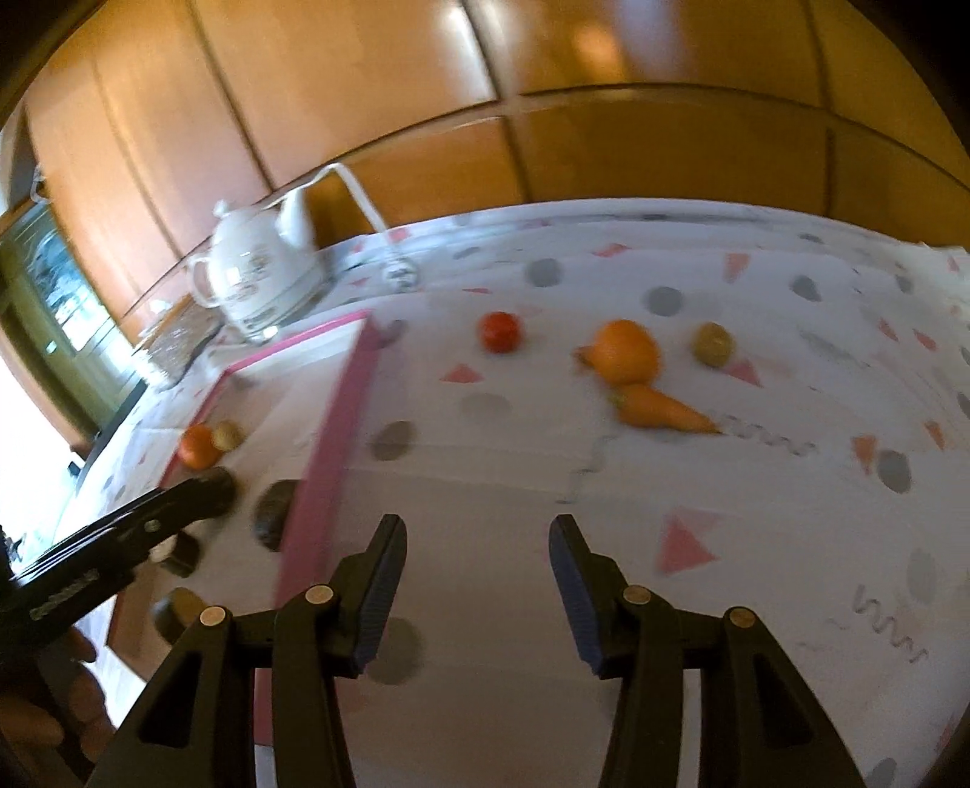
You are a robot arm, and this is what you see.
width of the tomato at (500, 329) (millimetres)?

Around 28 millimetres

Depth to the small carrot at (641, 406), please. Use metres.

Around 0.170 metres

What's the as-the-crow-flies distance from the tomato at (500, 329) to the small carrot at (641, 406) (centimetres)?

Around 10.5 centimetres

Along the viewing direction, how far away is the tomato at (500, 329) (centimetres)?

Around 23.4 centimetres

